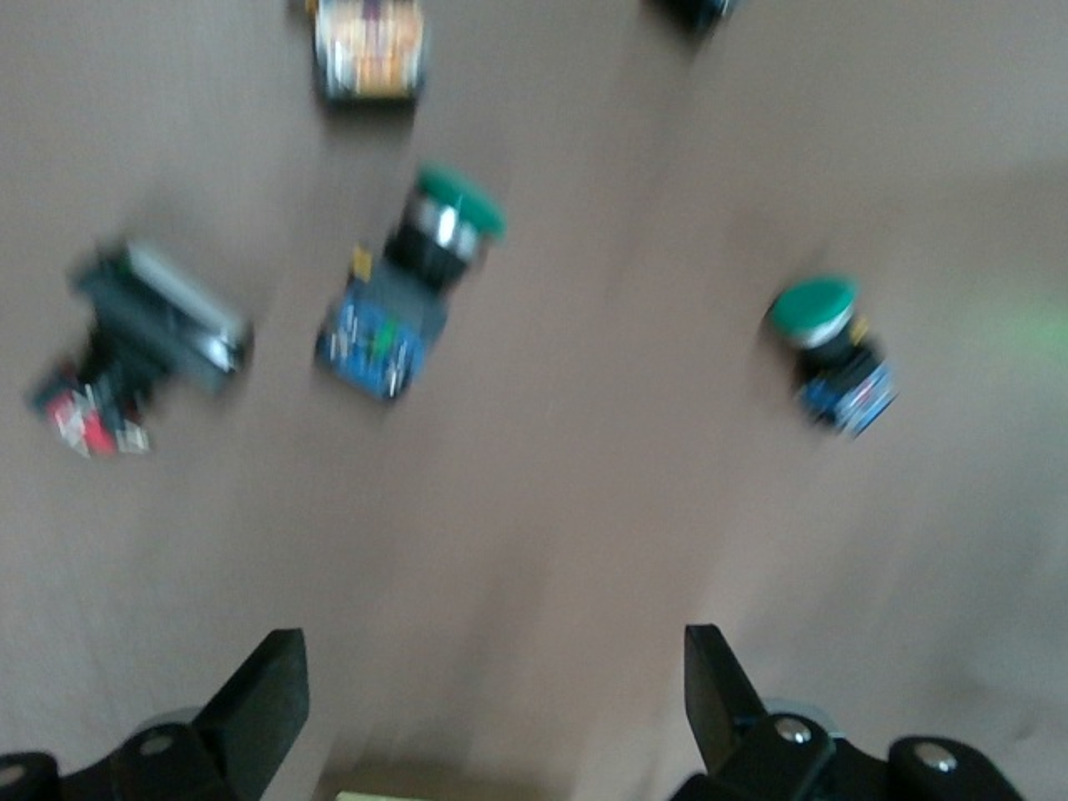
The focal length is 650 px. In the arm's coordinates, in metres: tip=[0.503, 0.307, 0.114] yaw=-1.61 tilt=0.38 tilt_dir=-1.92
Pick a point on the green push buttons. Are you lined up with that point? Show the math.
Green push buttons: at (409, 282)
Where the gripper would land: (410, 492)
Offset right in the image: about 0.000 m
Offset up in the image: about 0.086 m
Image right, in the arm's axes = (cos(yaw), sin(yaw)) = (cos(-1.61), sin(-1.61)) = (-0.039, -0.999)
Image up, in the arm's axes = (-sin(yaw), cos(yaw)) = (0.999, -0.039)
Move = offset right * image right + offset up * image up = 0.000 * (-0.039, -0.999) + 0.086 * (0.999, -0.039) = (0.086, -0.003) m
Target = tip + move = (0.503, 0.307) + (0.086, -0.003) = (0.589, 0.304) m
Distance to move = sqrt(0.086^2 + (-0.003)^2) = 0.086 m
Lined up (within 0.02 m)? 0.086 >= 0.02, so no
